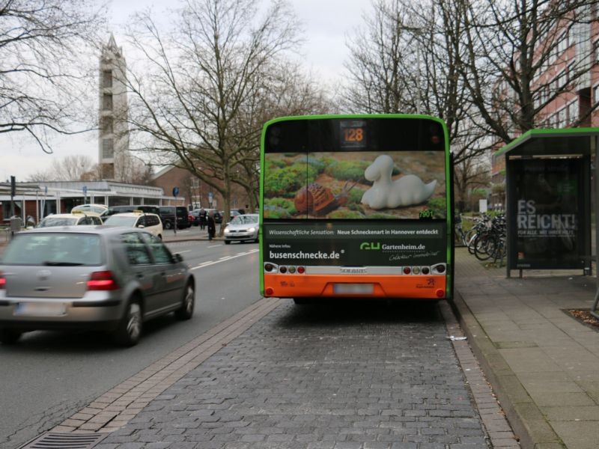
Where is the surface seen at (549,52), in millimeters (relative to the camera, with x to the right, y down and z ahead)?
(6468, -4471, 17953)

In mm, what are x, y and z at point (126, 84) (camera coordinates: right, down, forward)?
(-10270, -8318, 41062)

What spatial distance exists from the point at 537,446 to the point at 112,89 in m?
38.8

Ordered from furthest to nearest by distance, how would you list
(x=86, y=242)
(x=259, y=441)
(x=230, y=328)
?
1. (x=230, y=328)
2. (x=86, y=242)
3. (x=259, y=441)

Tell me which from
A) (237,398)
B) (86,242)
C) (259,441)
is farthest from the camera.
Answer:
(86,242)

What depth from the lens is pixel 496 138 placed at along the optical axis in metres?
30.8

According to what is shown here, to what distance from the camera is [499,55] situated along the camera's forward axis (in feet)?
58.6

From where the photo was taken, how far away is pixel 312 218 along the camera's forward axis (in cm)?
935

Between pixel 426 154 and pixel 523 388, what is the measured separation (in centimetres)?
445

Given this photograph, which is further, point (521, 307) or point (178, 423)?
point (521, 307)

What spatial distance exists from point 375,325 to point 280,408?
14.5 ft

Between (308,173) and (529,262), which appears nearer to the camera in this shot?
(308,173)

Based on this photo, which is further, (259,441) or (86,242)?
(86,242)

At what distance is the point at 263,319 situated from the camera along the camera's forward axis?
10500 mm

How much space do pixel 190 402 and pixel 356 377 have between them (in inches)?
65.0

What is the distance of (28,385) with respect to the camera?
627 cm

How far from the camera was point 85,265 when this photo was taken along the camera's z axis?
306 inches

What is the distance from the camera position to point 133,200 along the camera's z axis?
74.1m

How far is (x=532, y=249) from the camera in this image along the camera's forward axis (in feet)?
45.1

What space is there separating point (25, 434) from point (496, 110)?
17385mm

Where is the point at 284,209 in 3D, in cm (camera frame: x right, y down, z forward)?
(-21, -21, 941)

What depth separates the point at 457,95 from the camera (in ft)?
72.4

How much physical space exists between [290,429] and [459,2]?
15008mm
